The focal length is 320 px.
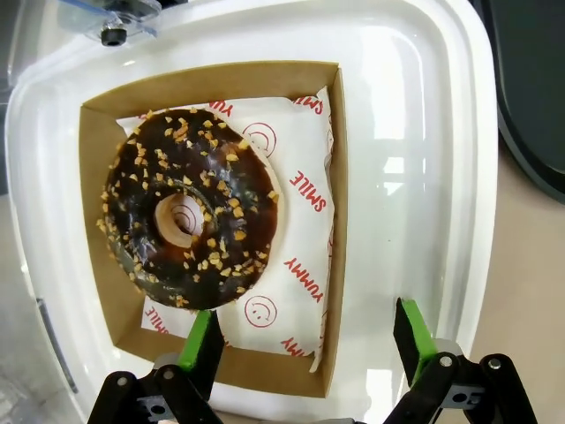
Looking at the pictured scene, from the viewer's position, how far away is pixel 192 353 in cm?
10.5

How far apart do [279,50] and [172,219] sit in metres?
0.096

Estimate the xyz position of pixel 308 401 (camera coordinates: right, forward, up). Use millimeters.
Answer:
(12, 181, -109)

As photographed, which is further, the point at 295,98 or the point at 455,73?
the point at 295,98

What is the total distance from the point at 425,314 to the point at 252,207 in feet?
0.331

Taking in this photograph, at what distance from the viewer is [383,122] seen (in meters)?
0.132

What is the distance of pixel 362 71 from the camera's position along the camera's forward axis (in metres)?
0.128

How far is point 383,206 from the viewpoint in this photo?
142mm

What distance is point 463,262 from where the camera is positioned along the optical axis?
11.9cm

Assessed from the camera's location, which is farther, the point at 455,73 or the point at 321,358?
the point at 321,358

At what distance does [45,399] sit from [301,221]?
0.292m

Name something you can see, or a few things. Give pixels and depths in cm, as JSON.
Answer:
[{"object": "chocolate donut", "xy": [190, 208], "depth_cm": 14.8}]

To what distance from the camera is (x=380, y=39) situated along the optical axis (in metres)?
0.120

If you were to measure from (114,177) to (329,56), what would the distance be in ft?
0.379

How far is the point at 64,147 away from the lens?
0.184m

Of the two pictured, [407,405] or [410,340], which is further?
[410,340]

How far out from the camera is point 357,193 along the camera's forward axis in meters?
0.143

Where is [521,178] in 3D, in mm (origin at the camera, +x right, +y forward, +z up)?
(114, 127, 25)
